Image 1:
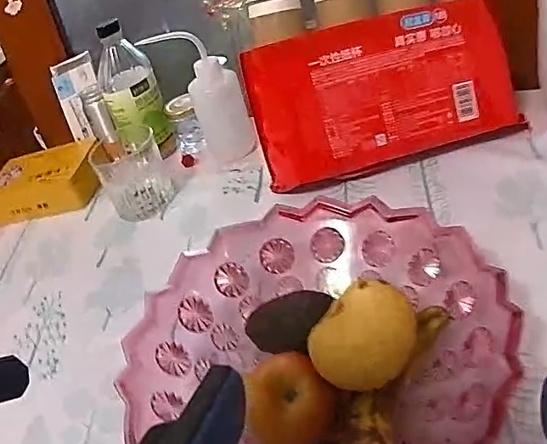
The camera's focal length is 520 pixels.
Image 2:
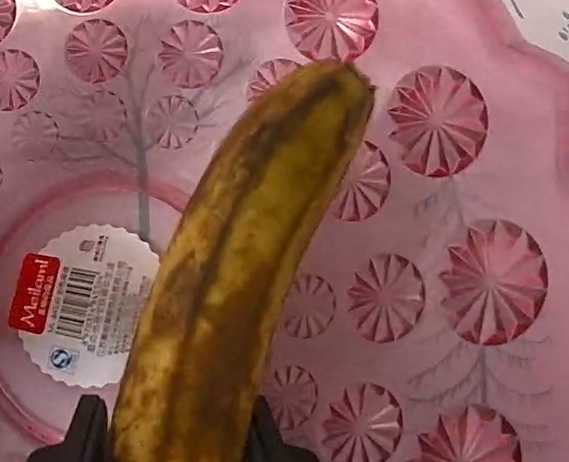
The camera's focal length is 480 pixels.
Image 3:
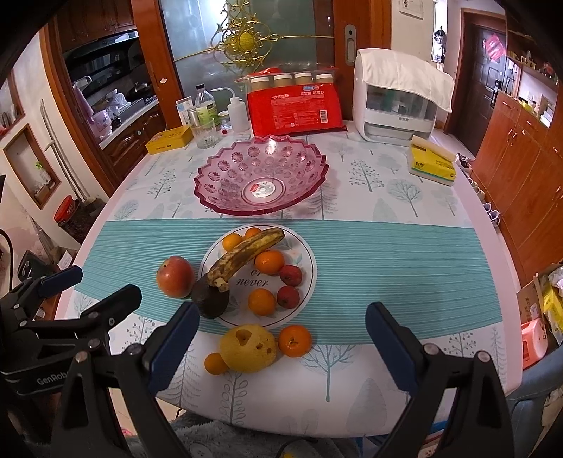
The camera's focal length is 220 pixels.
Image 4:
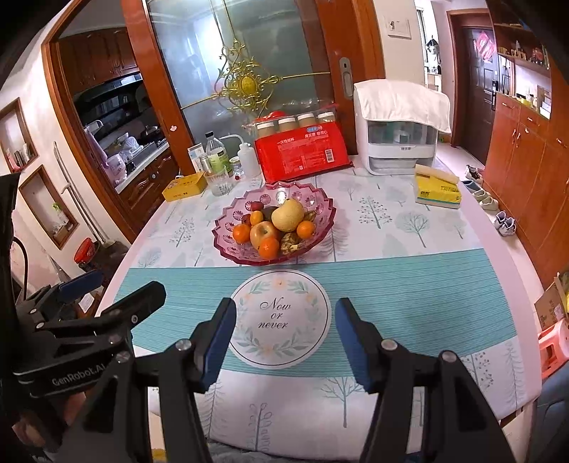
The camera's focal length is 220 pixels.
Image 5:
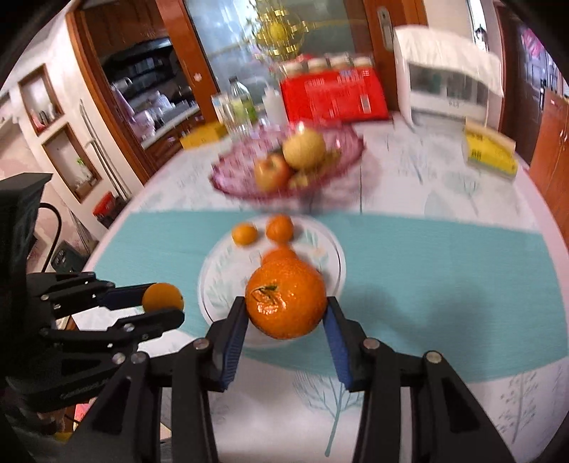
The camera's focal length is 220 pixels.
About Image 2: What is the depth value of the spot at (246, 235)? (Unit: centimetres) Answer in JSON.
{"estimate_cm": 9}
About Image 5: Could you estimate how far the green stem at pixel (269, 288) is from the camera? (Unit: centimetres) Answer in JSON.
{"estimate_cm": 10}
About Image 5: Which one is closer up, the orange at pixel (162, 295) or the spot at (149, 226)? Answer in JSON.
{"estimate": "orange at pixel (162, 295)"}
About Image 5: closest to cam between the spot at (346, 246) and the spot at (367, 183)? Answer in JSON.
{"estimate": "spot at (346, 246)"}
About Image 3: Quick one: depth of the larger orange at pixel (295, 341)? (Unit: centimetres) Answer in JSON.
{"estimate_cm": 25}
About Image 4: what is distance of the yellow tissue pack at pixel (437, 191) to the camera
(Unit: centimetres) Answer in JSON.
{"estimate_cm": 45}
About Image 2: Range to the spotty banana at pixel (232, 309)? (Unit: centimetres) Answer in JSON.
{"estimate_cm": 9}
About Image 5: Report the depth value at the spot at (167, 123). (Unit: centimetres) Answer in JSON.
{"estimate_cm": 135}
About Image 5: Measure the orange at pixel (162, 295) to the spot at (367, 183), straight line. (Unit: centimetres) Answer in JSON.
{"estimate_cm": 35}
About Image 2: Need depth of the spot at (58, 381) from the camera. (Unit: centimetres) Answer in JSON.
{"estimate_cm": 13}
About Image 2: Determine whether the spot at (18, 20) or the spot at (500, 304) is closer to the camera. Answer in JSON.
{"estimate": "spot at (500, 304)"}
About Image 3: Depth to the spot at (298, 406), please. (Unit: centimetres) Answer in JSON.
{"estimate_cm": 23}
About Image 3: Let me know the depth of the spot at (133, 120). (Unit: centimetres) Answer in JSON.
{"estimate_cm": 121}
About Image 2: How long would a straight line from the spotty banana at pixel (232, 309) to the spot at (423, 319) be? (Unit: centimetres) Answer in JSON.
{"estimate_cm": 5}
